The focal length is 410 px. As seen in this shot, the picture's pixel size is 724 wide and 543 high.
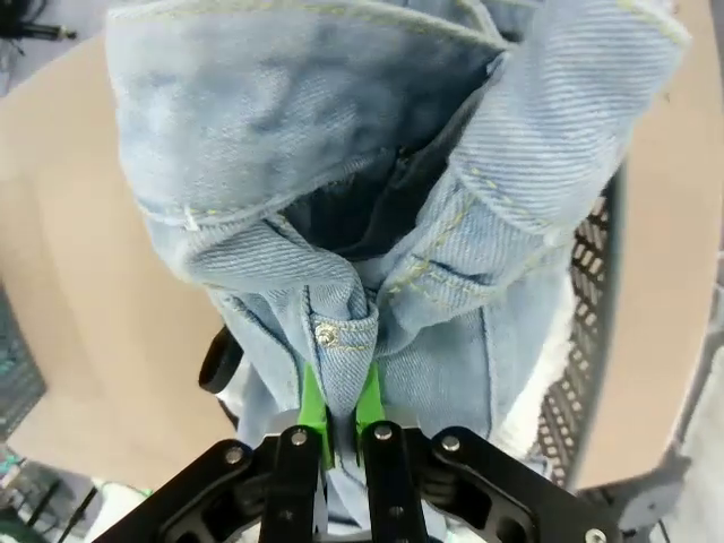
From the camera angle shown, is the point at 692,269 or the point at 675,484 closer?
the point at 692,269

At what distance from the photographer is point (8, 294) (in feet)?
1.390

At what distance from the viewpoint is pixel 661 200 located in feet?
0.936

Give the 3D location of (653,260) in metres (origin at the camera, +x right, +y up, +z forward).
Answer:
(0.263, 0.018, 0.307)

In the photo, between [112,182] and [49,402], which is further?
[49,402]

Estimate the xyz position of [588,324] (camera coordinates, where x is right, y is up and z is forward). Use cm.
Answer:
(14.0, -2.7, 22.6)

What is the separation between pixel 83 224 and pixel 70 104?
0.420ft

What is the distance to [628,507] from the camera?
3.761 ft

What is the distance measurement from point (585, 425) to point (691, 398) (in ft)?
5.769

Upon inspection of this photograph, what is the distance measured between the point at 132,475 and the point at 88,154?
484 mm

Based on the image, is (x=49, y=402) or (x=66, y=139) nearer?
(x=66, y=139)

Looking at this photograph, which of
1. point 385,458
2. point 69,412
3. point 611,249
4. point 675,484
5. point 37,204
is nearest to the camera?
point 385,458

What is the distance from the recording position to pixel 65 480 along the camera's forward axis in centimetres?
213.2

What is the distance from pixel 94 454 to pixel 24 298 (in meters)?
0.281

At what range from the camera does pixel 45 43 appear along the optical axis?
106.4 centimetres

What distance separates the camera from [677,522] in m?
1.289

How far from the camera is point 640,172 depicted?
280 mm

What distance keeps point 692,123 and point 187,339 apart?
527mm

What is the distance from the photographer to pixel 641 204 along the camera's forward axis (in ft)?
0.951

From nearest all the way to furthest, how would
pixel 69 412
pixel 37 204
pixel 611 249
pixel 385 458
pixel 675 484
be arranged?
pixel 385 458 → pixel 611 249 → pixel 37 204 → pixel 69 412 → pixel 675 484

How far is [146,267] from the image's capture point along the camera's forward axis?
0.373m

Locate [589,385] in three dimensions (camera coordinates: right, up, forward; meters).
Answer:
(0.147, -0.067, 0.231)

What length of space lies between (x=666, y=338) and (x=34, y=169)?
2.294 ft
